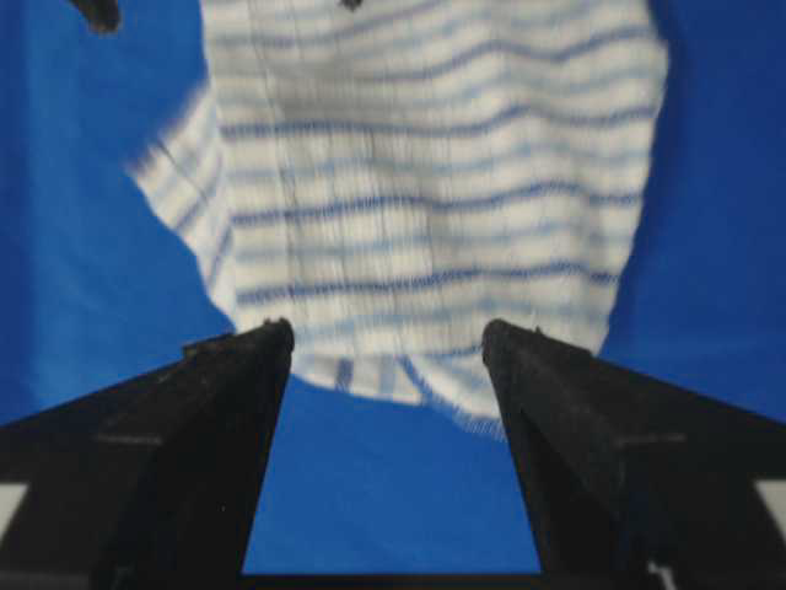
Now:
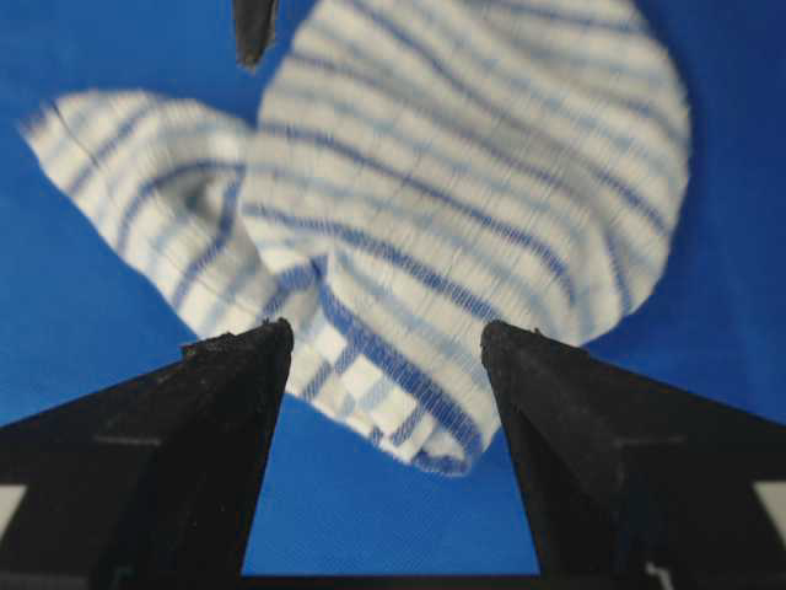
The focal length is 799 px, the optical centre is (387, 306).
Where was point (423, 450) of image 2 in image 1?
hidden
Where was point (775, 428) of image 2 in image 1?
on the gripper
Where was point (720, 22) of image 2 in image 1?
out of view
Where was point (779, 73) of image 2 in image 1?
out of view
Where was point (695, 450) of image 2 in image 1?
on the gripper
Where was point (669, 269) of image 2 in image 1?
out of view
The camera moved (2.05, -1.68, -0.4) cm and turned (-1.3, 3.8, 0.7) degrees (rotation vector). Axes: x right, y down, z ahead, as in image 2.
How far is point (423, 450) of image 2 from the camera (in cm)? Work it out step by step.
In image 1: hidden, so can't triangulate
Depth by eye ≈ 24.4 cm
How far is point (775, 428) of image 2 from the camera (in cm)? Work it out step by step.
In image 1: it moves with the camera, so can't triangulate
Depth by eye ≈ 8.7 cm
